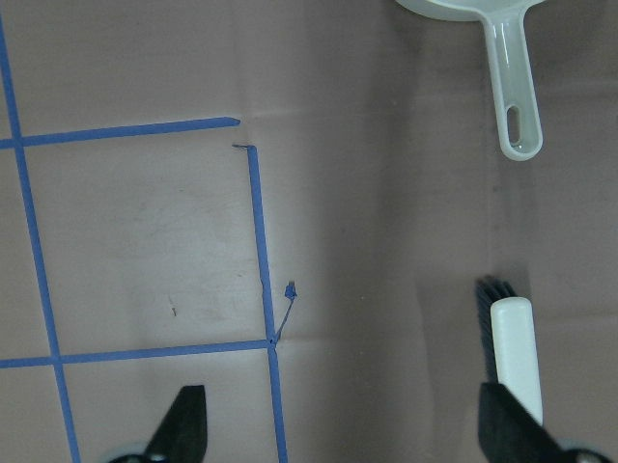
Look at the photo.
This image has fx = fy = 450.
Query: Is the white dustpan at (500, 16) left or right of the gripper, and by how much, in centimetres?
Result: I'd say 14.5 cm to the right.
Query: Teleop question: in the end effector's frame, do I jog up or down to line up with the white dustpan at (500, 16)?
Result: Go up.
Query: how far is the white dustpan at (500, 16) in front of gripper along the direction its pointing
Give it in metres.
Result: I'd say 0.243 m.
